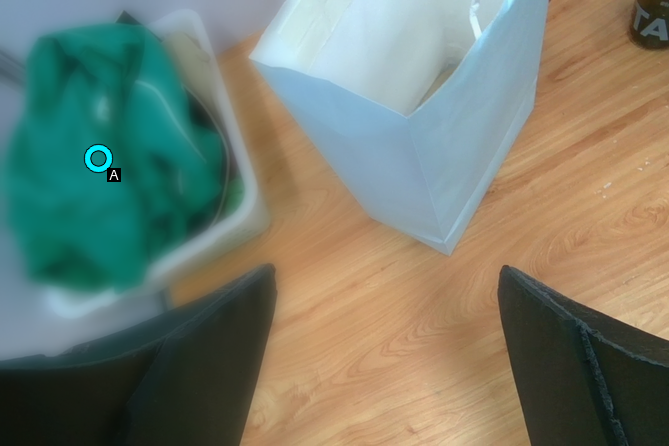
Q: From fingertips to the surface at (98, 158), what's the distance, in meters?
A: roughly 0.363 meters
